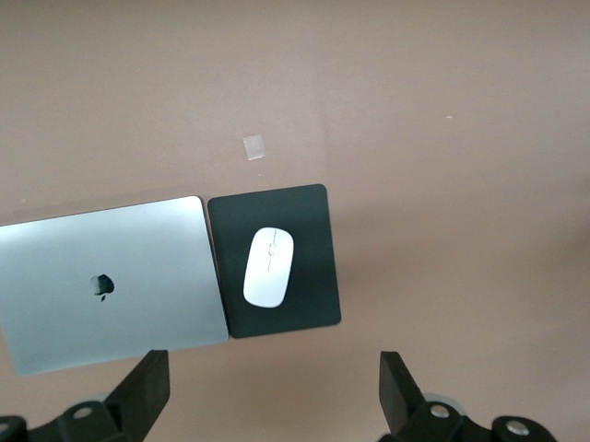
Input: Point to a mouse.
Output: column 269, row 267
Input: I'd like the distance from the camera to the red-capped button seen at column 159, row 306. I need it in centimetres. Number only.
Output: no red-capped button visible
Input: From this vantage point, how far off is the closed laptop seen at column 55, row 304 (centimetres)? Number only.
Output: 48.6
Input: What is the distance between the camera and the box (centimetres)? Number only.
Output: can't see any box
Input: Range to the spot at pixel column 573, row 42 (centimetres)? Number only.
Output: 47.0
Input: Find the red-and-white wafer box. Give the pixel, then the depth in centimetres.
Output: no red-and-white wafer box in this image
